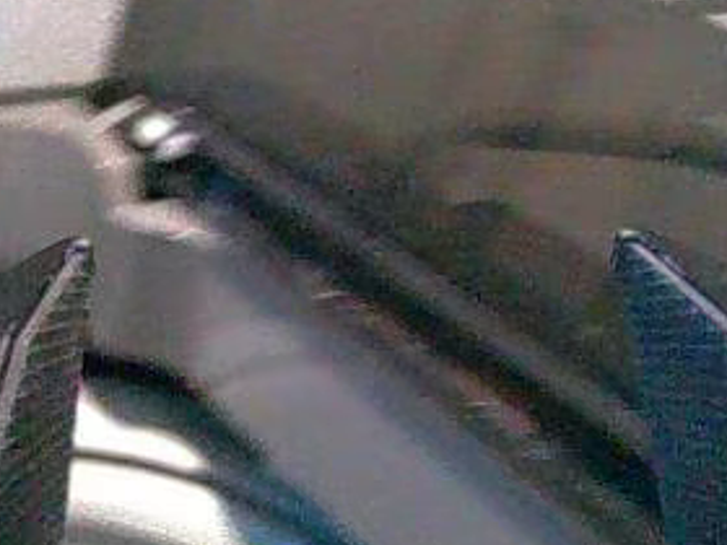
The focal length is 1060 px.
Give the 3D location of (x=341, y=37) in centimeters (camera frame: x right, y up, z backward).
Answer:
(-0.9, 9.2, -40.2)

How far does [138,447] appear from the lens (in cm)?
47.2

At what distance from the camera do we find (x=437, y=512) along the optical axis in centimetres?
35.9

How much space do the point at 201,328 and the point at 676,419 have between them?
0.33 meters

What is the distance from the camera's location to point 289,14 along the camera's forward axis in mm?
416

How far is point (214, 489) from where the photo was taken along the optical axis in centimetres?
48.0

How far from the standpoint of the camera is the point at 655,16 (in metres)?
0.31

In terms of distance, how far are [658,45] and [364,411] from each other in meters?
0.16

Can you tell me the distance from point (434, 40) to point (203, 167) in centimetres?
11.8

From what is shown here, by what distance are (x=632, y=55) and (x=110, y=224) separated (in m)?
0.22

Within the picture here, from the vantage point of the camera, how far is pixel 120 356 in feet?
1.50

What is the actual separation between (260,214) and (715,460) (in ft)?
1.08

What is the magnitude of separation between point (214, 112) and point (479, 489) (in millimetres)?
202

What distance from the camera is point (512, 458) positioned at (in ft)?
1.12

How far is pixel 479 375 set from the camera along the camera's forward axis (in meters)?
0.35

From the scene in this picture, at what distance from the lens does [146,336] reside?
44.3 centimetres

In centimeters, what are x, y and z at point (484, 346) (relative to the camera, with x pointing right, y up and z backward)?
(3.8, -2.3, -34.9)

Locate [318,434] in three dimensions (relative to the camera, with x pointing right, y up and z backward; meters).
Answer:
(-0.018, -0.058, -0.396)
